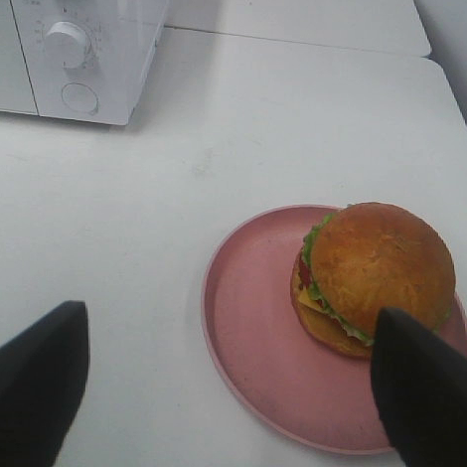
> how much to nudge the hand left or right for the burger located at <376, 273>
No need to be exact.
right: 0.09 meters
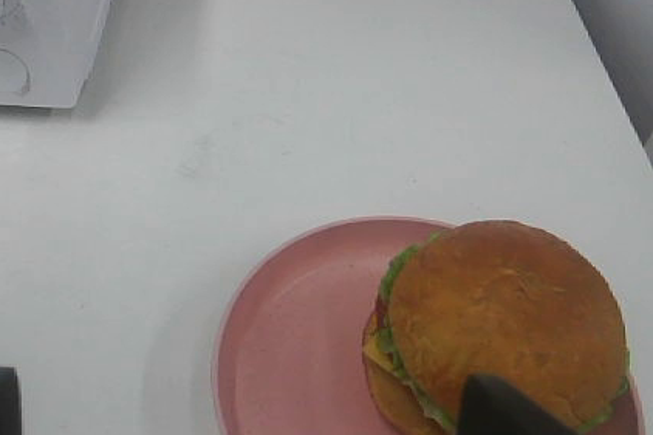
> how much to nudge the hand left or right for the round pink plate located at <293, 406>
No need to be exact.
right: 0.03 meters
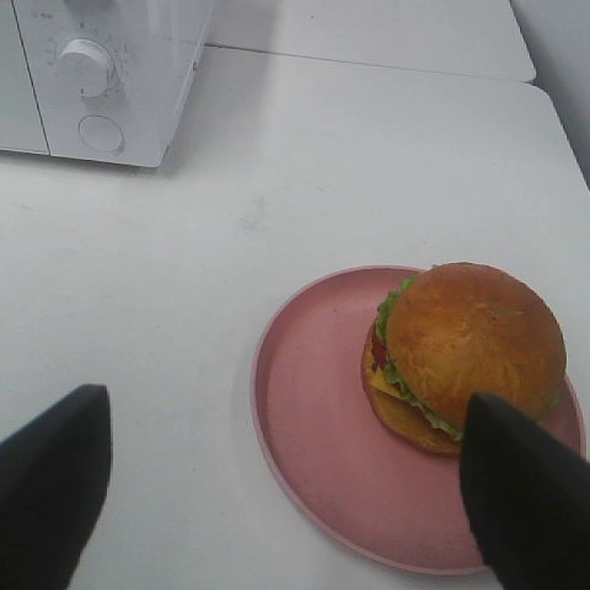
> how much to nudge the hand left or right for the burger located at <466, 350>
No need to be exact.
right: 0.09 meters
